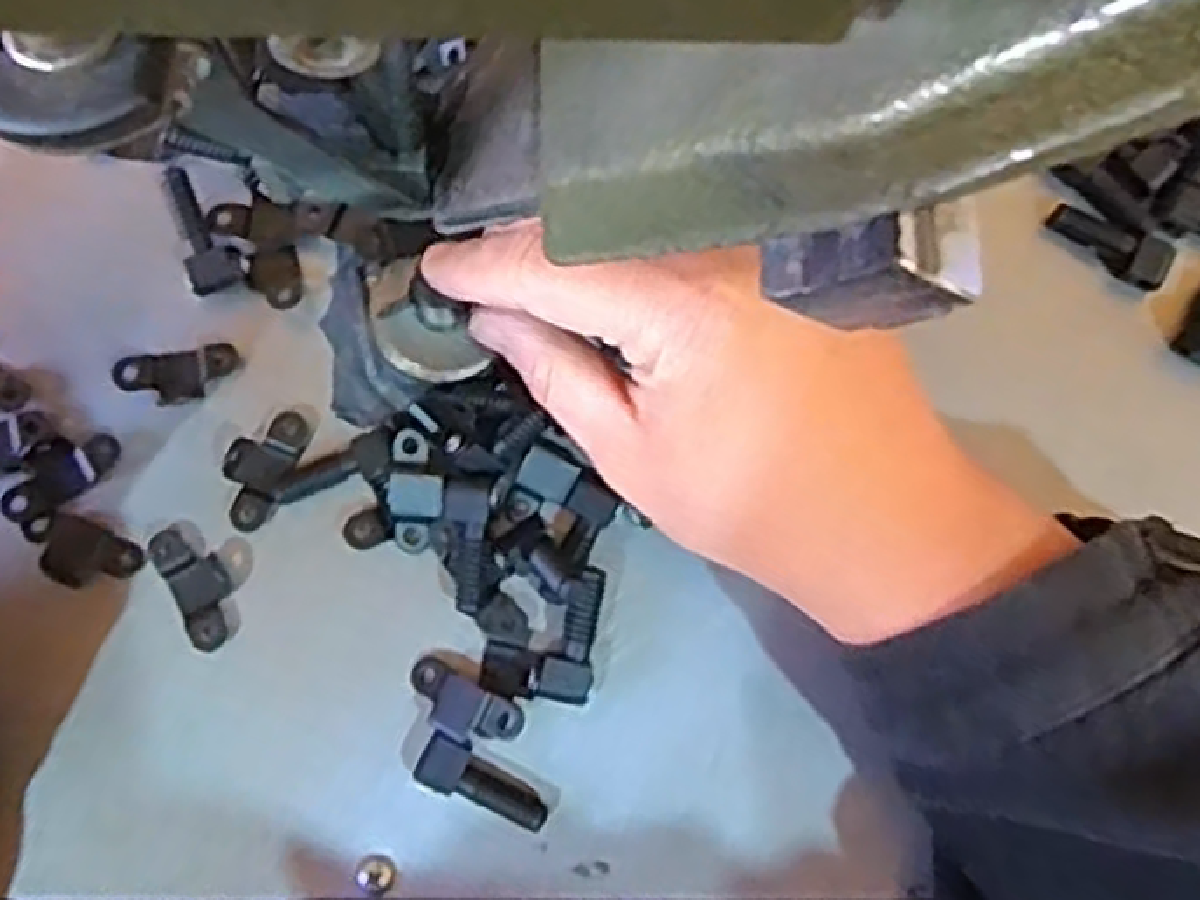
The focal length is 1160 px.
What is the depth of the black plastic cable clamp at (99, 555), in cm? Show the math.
Edge pixels: (39, 554), (145, 554)
Physical size ~ 2.9 cm
Apparent size = 145 - 39 = 106 px
Distance from the camera = focal length * physical size / apparent size = 1160 * 2.9 / 106 = 31.7 cm
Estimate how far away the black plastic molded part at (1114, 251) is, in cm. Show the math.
Edge pixels: (1049, 214), (1169, 274)
Physical size ~ 4.0 cm
Apparent size = sqrt((1169 - 1049)**2 + (274 - 214)**2) = 134 px
Distance from the camera = focal length * physical size / apparent size = 1160 * 4.0 / 134 = 34.6 cm
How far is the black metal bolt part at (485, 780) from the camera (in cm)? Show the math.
Edge pixels: (419, 754), (549, 810)
Physical size ~ 3.7 cm
Apparent size = sqrt((549 - 419)**2 + (810 - 754)**2) = 142 px
Distance from the camera = focal length * physical size / apparent size = 1160 * 3.7 / 142 = 30.2 cm
